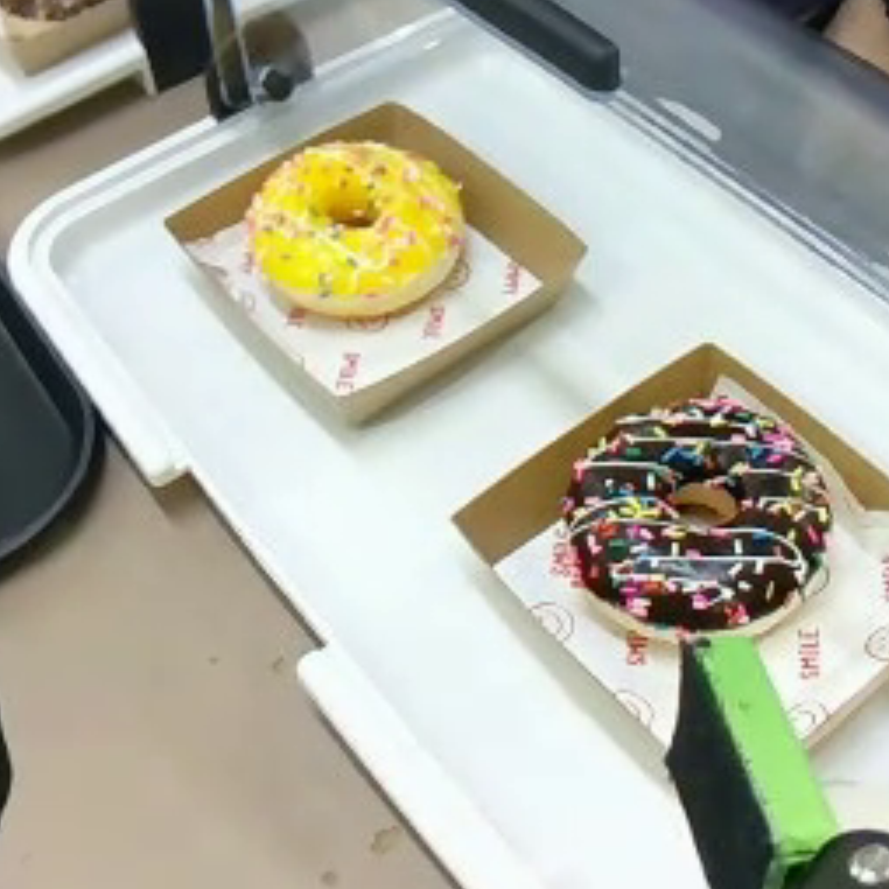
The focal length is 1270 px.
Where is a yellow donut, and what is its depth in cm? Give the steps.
Location: (358, 218)
Endpoints: (250, 231), (460, 231)
Size in the image = 460 - 250 = 210 px
Real size ≈ 8.6 cm
Depth = focal length × real size / size in the image = 1270 × 8.6 / 210 = 52.0 cm
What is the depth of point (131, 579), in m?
0.452
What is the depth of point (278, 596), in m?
0.442
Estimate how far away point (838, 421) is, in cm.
46.5
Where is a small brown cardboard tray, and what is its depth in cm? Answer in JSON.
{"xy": [523, 253], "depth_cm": 53.2}
